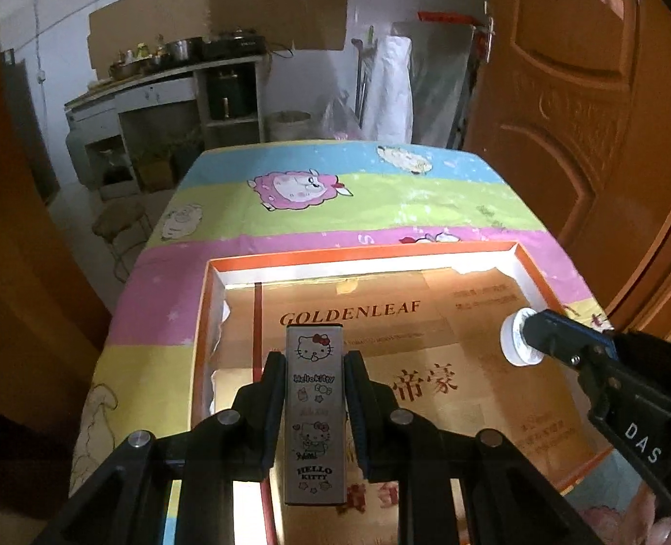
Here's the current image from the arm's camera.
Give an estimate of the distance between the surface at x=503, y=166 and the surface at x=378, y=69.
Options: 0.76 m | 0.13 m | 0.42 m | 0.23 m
0.76 m

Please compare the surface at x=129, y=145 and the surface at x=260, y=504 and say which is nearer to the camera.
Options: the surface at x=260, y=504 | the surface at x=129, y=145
the surface at x=260, y=504

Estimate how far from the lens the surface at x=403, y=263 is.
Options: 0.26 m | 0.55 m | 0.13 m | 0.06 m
0.26 m

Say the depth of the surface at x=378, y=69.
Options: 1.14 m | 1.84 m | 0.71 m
1.14 m

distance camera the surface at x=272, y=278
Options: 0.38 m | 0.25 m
0.25 m

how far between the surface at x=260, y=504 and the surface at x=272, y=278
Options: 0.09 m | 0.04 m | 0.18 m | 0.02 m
0.18 m

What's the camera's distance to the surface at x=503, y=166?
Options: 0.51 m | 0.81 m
0.81 m

